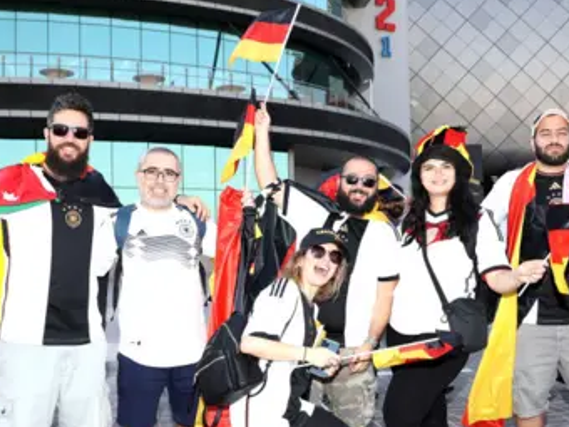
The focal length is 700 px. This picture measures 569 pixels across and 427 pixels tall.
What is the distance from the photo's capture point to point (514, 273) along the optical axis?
3751mm

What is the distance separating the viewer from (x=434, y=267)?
3.81 metres

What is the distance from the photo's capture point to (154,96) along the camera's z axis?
1028 inches

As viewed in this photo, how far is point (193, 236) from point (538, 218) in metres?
2.12

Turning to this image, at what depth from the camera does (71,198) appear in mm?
3998

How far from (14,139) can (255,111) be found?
24.7 meters

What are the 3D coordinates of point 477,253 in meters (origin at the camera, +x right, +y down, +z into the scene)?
(1.09, 0.23, 3.88)

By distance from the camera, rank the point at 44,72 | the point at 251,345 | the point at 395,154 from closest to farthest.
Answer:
the point at 251,345 < the point at 44,72 < the point at 395,154

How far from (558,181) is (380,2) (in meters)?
33.2

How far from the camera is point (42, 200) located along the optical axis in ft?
12.7

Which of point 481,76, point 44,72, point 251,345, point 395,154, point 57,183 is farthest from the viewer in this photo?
point 481,76

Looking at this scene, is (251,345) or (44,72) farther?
(44,72)

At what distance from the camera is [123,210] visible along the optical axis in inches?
164

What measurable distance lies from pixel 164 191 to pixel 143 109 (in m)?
22.6

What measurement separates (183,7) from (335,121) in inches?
292

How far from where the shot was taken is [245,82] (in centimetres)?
2775

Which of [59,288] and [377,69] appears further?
[377,69]

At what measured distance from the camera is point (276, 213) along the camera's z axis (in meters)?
4.42

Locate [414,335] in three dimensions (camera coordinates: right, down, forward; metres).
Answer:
(0.71, 0.67, 3.78)

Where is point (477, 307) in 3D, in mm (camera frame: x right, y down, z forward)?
(1043, 505, 3709)

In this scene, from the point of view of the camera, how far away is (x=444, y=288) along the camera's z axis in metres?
3.80

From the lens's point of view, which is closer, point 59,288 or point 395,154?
point 59,288

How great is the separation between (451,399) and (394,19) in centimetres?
3162
